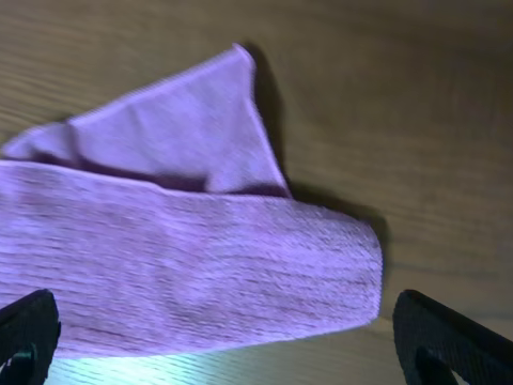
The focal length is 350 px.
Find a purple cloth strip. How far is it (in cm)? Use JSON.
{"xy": [134, 213], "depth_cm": 23.7}
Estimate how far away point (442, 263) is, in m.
0.226
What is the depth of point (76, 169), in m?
0.245
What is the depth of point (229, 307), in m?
0.228
